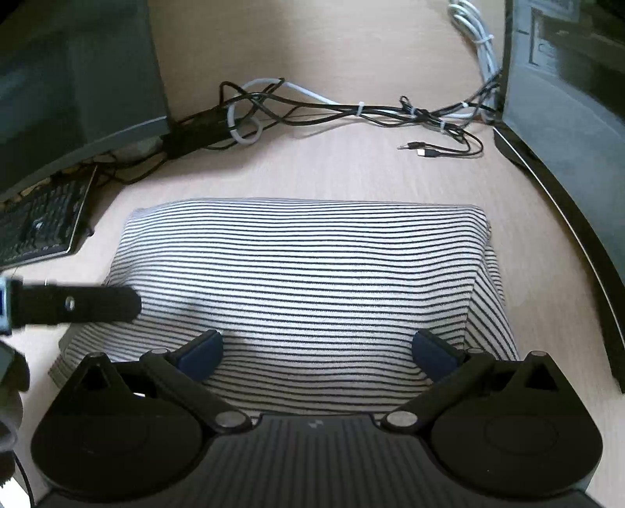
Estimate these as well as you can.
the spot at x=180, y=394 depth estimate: 65 millimeters
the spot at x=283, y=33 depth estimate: 310 millimeters
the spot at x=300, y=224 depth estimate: 189 millimeters
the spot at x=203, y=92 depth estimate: 381 millimeters
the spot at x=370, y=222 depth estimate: 186 millimeters
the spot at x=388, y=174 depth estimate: 288 millimeters
